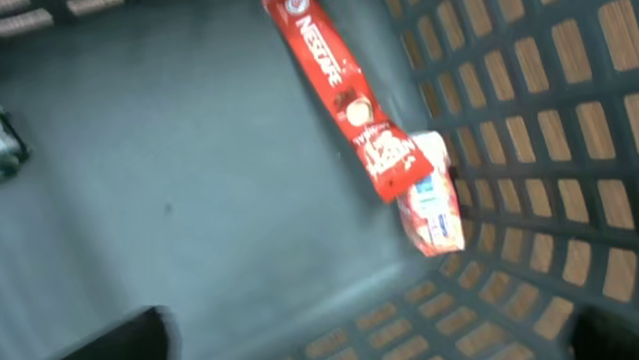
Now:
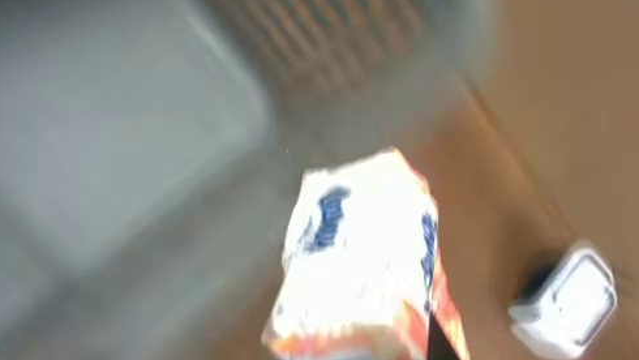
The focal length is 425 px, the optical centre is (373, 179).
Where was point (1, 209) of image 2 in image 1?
[105, 267]
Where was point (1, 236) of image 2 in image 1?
[98, 300]
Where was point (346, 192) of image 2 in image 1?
moved
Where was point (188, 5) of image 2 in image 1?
[374, 31]
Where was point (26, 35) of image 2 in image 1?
[174, 52]
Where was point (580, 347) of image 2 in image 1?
out of view
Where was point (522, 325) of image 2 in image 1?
out of view
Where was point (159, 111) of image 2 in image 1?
[304, 172]
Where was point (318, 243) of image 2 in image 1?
moved
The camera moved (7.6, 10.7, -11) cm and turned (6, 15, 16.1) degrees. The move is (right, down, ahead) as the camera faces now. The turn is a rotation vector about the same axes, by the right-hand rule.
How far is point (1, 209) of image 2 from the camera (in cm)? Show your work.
Match in image 1: (105, 267)
Lens distortion: small
With the camera's turn undone = (105, 267) rotated by (-6, -15, -16.1) degrees = (-46, 452)
Disparity in y = 452 - 209 = 243 px
Pixels from centre = 452 - 179 = 273 px
Depth = (focal length * move down - pixels from centre * move ahead) / disparity = (425 * 10.7 - 273 * (-11)) / 243 = (4547.5 - (-3003)) / 243 = 7550.5 / 243 = 31.1 cm
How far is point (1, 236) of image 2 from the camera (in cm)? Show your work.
Match in image 1: (98, 300)
Lens distortion: small
With the camera's turn undone = (98, 300) rotated by (-6, -15, -16.1) degrees = (-47, 499)
Disparity in y = 499 - 236 = 263 px
Pixels from centre = 499 - 179 = 320 px
Depth = (focal length * move down - pixels from centre * move ahead) / disparity = (425 * 10.7 - 320 * (-11)) / 263 = (4547.5 - (-3520)) / 263 = 8067.5 / 263 = 30.7 cm
